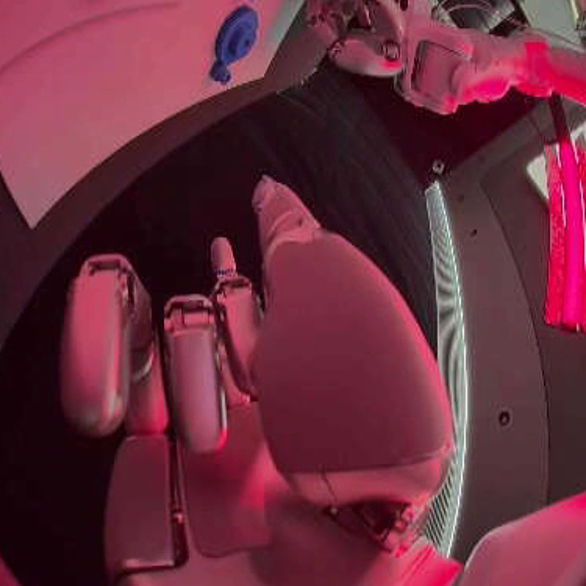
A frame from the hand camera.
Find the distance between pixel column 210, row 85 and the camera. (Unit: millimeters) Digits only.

202

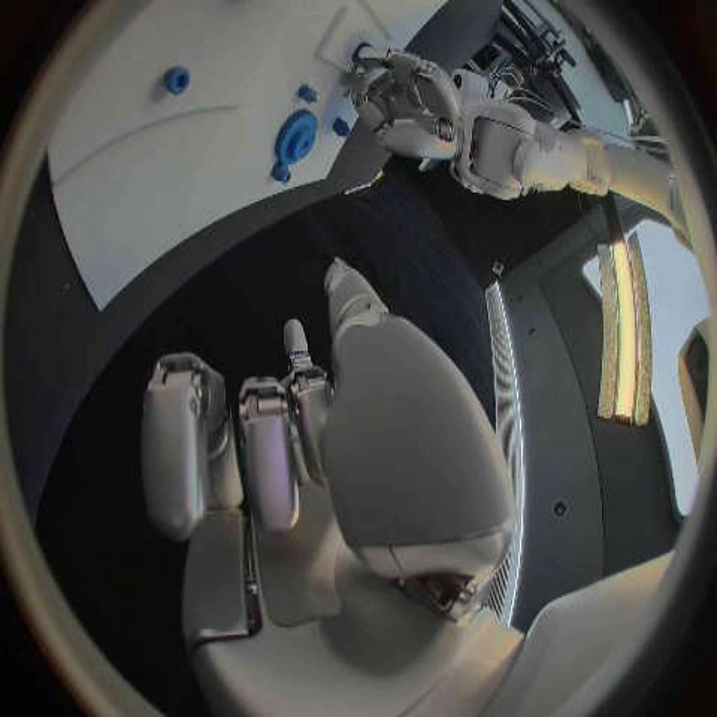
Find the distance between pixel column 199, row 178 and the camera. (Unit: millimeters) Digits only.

122

